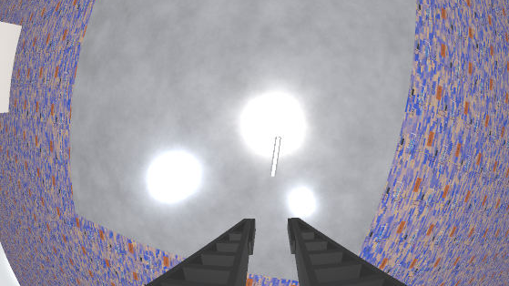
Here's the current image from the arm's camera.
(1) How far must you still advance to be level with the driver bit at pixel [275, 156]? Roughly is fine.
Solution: Around 23 centimeters
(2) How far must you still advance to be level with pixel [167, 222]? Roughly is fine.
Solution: Around 24 centimeters
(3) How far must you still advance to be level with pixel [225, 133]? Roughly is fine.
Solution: Around 24 centimeters
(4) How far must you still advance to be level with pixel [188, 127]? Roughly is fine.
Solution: Around 24 centimeters
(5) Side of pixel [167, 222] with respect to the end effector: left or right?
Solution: Left
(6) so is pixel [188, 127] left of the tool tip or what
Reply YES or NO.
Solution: YES
